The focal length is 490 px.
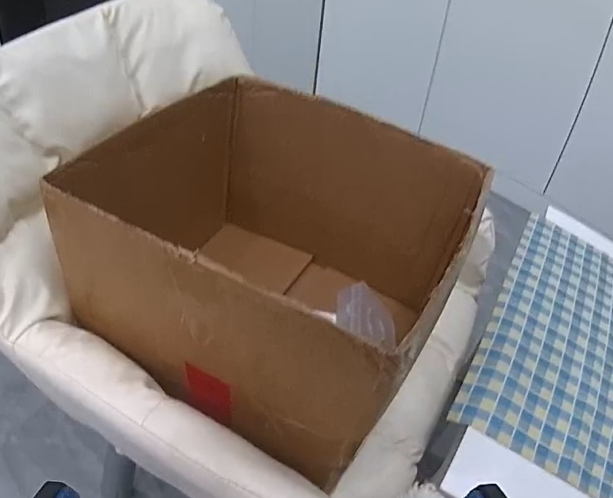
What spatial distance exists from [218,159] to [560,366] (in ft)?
1.509

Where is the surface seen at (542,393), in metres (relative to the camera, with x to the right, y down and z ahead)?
(0.255, 0.141, 0.462)

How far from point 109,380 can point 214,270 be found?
14.1 centimetres

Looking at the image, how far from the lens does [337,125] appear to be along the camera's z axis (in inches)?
19.70

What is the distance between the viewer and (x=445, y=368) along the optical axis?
54.2 centimetres

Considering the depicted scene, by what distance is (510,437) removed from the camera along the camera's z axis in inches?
16.48

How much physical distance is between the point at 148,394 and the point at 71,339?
9.7 centimetres

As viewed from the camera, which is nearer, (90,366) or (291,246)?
(90,366)

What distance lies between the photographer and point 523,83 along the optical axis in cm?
132.1

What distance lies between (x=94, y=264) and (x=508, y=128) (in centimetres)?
140.1

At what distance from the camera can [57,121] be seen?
18.22 inches

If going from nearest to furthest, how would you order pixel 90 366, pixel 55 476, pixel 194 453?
pixel 194 453 → pixel 90 366 → pixel 55 476

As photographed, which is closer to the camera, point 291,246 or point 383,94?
point 291,246

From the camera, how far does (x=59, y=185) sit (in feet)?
1.157

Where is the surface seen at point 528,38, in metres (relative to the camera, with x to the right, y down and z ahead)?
(0.641, -0.644, 1.237)

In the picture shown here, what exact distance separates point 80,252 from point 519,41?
1.362 meters

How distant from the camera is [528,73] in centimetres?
129.5

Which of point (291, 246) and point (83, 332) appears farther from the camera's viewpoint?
point (291, 246)

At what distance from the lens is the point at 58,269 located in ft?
1.355

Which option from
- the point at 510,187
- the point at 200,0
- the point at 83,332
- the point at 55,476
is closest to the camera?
the point at 83,332

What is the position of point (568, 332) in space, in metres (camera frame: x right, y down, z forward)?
(0.322, 0.086, 0.533)

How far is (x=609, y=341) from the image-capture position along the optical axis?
1.750 feet

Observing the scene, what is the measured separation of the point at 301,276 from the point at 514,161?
116.2 centimetres
